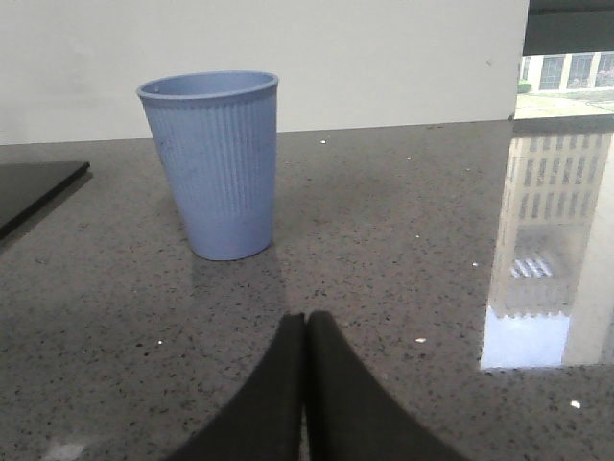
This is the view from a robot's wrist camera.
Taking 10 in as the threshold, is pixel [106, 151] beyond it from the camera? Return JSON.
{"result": true}

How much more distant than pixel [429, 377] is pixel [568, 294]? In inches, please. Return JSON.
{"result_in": 1.9}

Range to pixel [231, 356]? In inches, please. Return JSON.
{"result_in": 8.7}

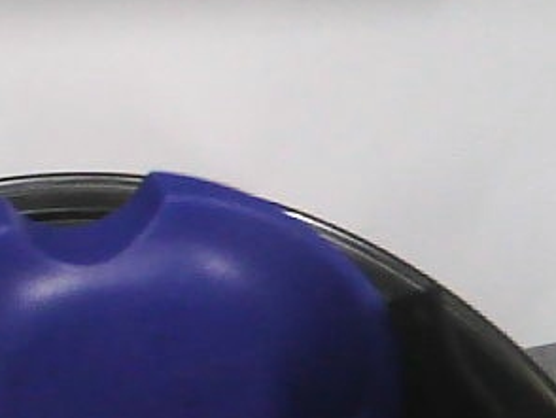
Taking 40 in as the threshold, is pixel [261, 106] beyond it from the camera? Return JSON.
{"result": false}

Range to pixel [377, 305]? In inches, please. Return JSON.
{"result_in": 4.6}

